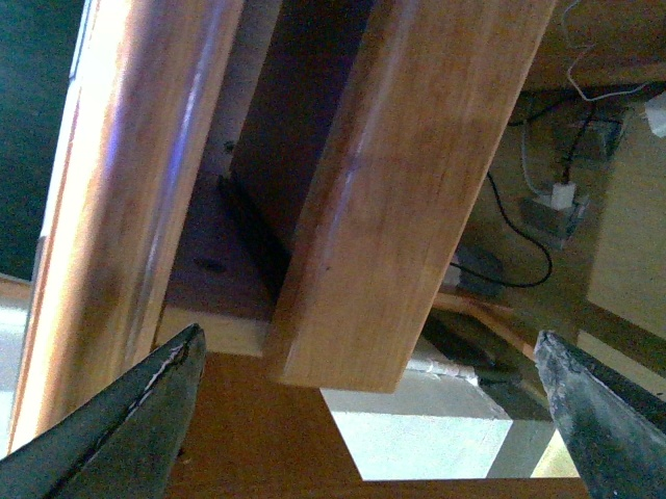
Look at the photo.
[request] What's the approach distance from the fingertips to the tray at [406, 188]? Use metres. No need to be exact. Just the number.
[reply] 0.04
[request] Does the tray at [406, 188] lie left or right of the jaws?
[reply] right
